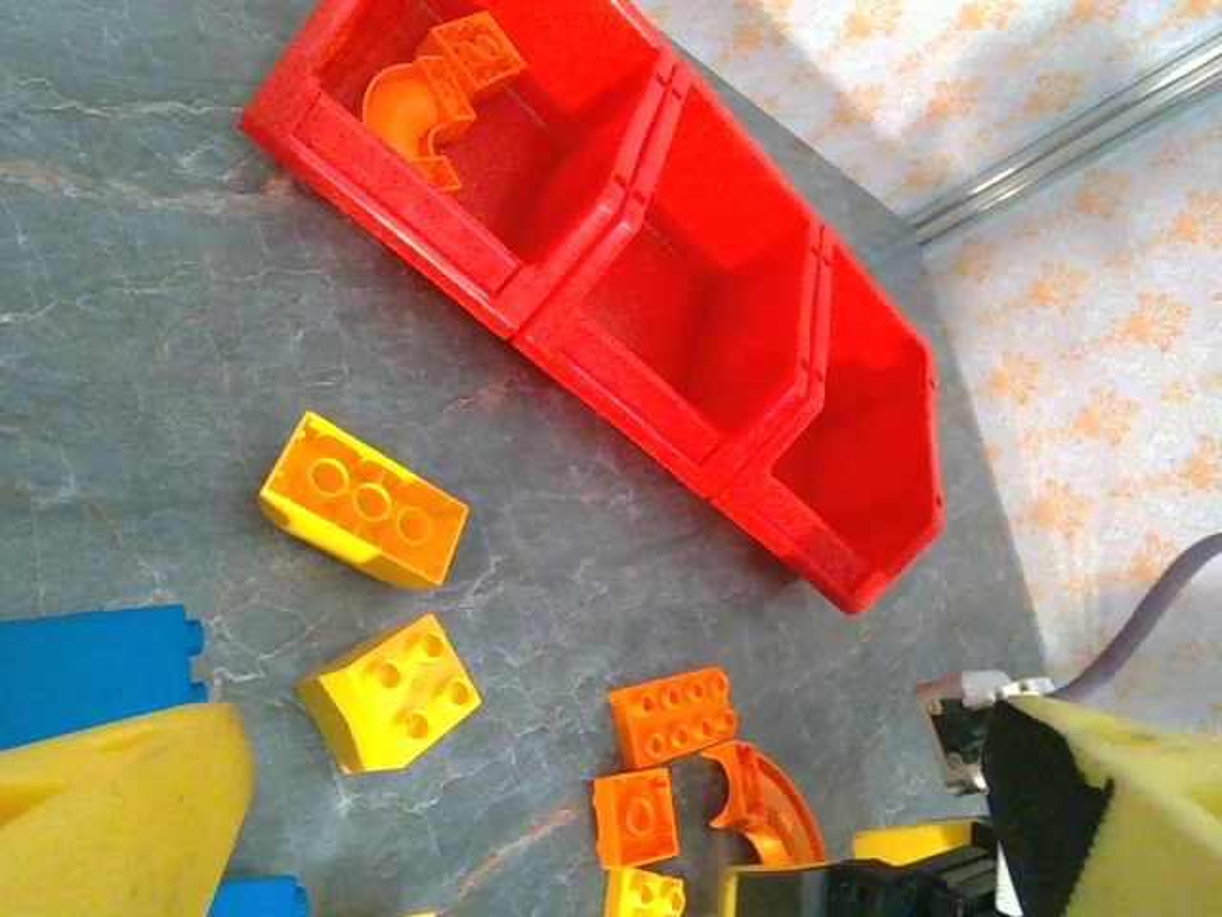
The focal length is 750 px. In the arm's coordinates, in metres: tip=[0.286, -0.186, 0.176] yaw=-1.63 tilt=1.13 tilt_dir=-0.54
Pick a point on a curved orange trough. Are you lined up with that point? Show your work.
Curved orange trough: pixel (411, 106)
Going straight down, the gripper lands at: (192, 798)
Offset right in the picture ≈ 0.019 m
Offset up in the picture ≈ 0.274 m
Picture right, in the arm's axes = (cos(yaw), sin(yaw)) = (cos(-1.63), sin(-1.63)) = (-0.059, -0.998)
Picture up, in the arm's axes = (-sin(yaw), cos(yaw)) = (0.998, -0.059)
Move = offset right * picture right + offset up * picture up = 0.019 * (-0.059, -0.998) + 0.274 * (0.998, -0.059) = (0.272, -0.035) m
New position = tip + move = (0.286, -0.186) + (0.272, -0.035) = (0.558, -0.221) m
Length of the move = sqrt(0.272^2 + (-0.035)^2) = 0.274 m
Lined up (within 0.02 m)? 0.274 >= 0.02, so no
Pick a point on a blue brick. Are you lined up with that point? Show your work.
Blue brick: pixel (96, 669)
Going straight down, the gripper lands at: (192, 798)
Offset right in the picture ≈ -0.036 m
Offset up in the picture ≈ 0.025 m
Picture right, in the arm's axes = (cos(yaw), sin(yaw)) = (cos(-1.63), sin(-1.63)) = (-0.059, -0.998)
Picture up, in the arm's axes = (-sin(yaw), cos(yaw)) = (0.998, -0.059)
Move = offset right * picture right + offset up * picture up = -0.036 * (-0.059, -0.998) + 0.025 * (0.998, -0.059) = (0.027, 0.034) m
New position = tip + move = (0.286, -0.186) + (0.027, 0.034) = (0.313, -0.152) m
Length of the move = sqrt(0.027^2 + 0.034^2) = 0.043 m
Lined up (within 0.02 m)? 0.043 >= 0.02, so no
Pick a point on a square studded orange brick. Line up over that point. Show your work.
Square studded orange brick: pixel (478, 52)
Going straight down, the gripper lands at: (192, 798)
Offset right in the picture ≈ 0.043 m
Offset up in the picture ≈ 0.323 m
Picture right, in the arm's axes = (cos(yaw), sin(yaw)) = (cos(-1.63), sin(-1.63)) = (-0.059, -0.998)
Picture up, in the arm's axes = (-sin(yaw), cos(yaw)) = (0.998, -0.059)
Move = offset right * picture right + offset up * picture up = 0.043 * (-0.059, -0.998) + 0.323 * (0.998, -0.059) = (0.320, -0.062) m
New position = tip + move = (0.286, -0.186) + (0.320, -0.062) = (0.606, -0.248) m
Length of the move = sqrt(0.320^2 + (-0.062)^2) = 0.326 m
Already lined up (within 0.02 m)? 0.326 >= 0.02, so no
